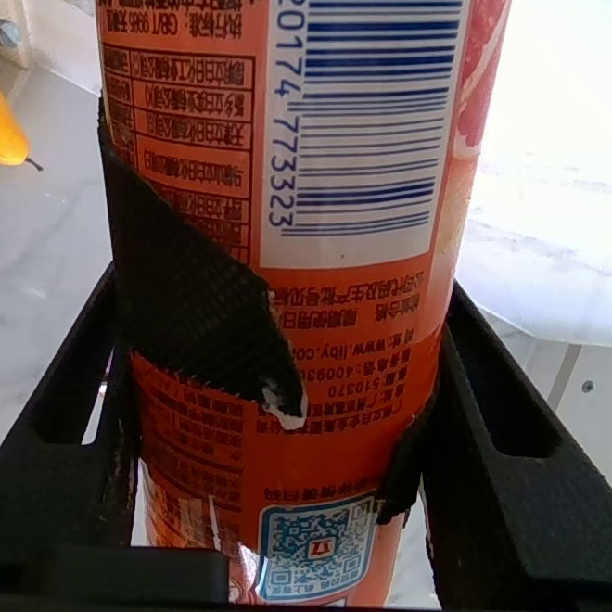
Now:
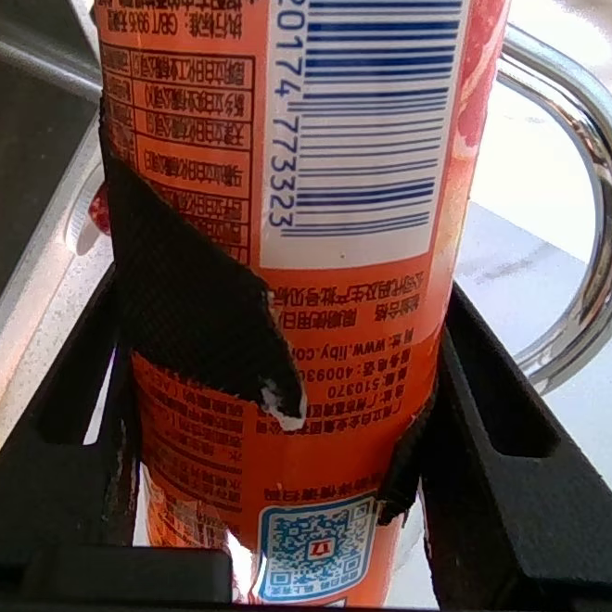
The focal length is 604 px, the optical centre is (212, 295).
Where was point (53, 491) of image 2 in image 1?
on the gripper
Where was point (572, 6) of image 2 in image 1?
hidden
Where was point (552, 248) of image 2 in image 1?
hidden
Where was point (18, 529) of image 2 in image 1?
on the gripper
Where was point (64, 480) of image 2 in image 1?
on the gripper
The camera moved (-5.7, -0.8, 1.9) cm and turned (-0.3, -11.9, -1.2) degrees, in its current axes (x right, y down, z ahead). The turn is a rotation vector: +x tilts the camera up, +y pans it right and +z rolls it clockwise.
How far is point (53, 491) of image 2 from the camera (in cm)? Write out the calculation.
Same point in image 1: it moves with the camera, so can't triangulate
Estimated depth ≈ 7.8 cm
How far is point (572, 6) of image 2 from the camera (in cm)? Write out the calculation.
Same point in image 1: hidden, so can't triangulate
Estimated depth ≈ 29.6 cm
